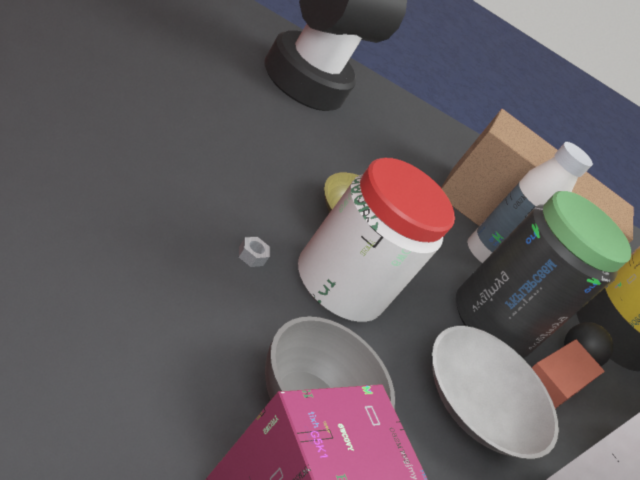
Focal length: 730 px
Q1. Camera distance of the spot at (611, 261)? Roughly is fine. Tell me briefly.
A1. Maybe 52 centimetres.

Q2. Find the depth of the bowl at (493, 393). Roughly is fine. Tell me briefly.
A2. Estimated at 55 centimetres.

Q3. Taking depth into account, what's the distance between the bowl at (493, 393) and the ball at (592, 340)? Roughly is fine. Answer in a sentence.
A3. My estimate is 13 centimetres.

Q4. How far away does the jar at (543, 272) sit from the point where this was shot? Roughly is fine. Tell me briefly.
A4. 54 centimetres from the camera.

Q5. If I drew a straight line from the spot at (183, 234) to the jar at (543, 272), how long would it be? Roughly is fine. Answer in a sentence.
A5. They're about 26 centimetres apart.

Q6. Depth of the nut at (254, 251) from the viewer? Roughly is fine. Answer in a sentence.
A6. It's roughly 53 centimetres from the lens.

